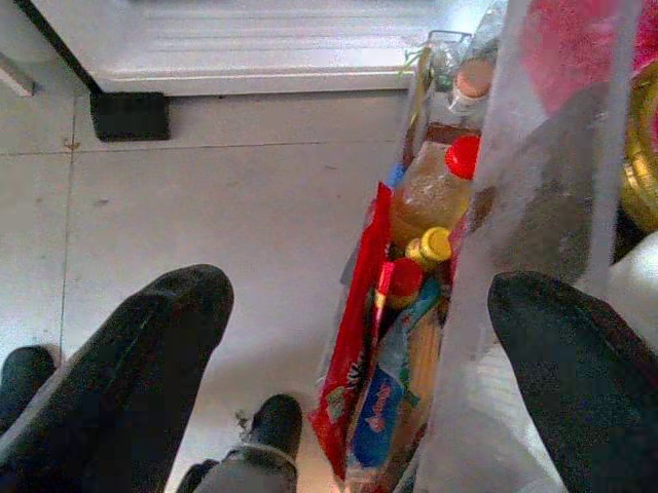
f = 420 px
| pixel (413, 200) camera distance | 40.7 cm. |
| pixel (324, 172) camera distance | 72.7 cm. |
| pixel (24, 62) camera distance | 61.1 cm. |
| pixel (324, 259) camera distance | 69.1 cm. |
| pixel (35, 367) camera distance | 59.0 cm. |
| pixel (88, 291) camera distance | 64.1 cm. |
